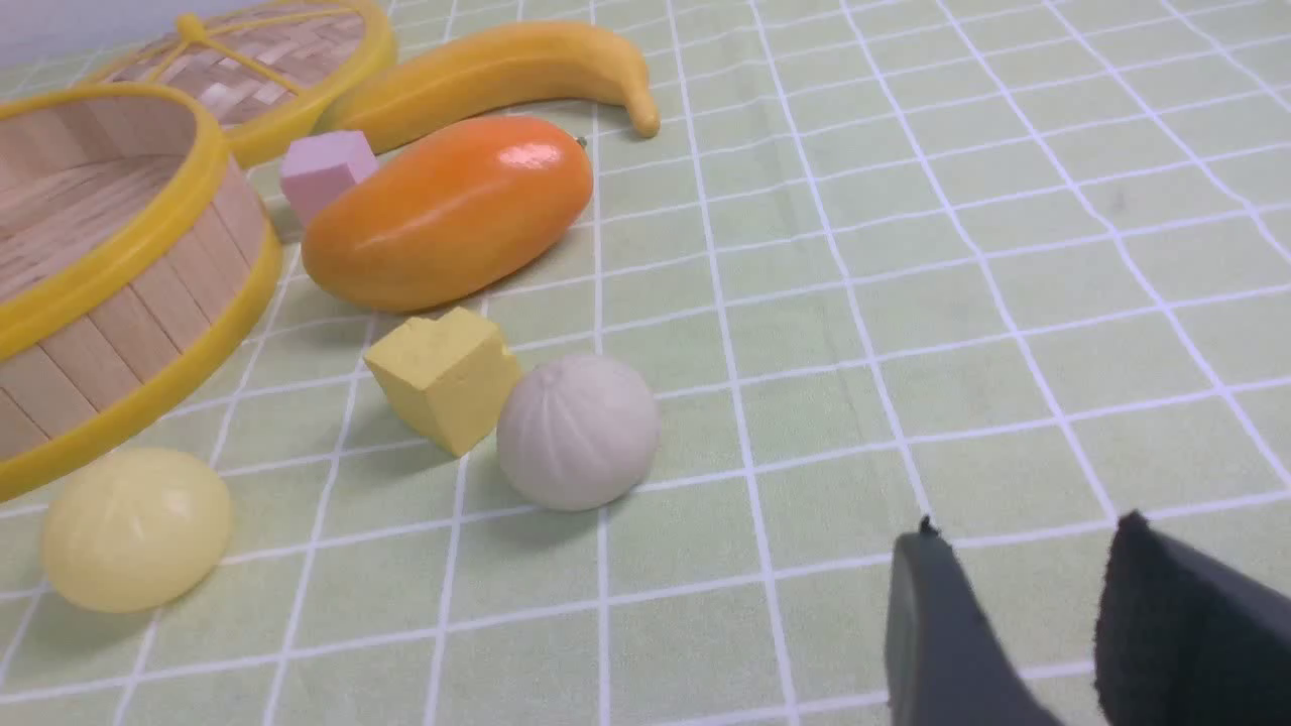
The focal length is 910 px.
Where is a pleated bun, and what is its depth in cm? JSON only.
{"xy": [577, 431], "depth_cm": 26.9}
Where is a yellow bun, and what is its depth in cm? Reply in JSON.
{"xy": [137, 529], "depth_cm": 27.6}
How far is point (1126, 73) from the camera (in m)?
0.416
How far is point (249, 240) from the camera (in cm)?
40.8
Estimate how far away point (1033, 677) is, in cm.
22.8
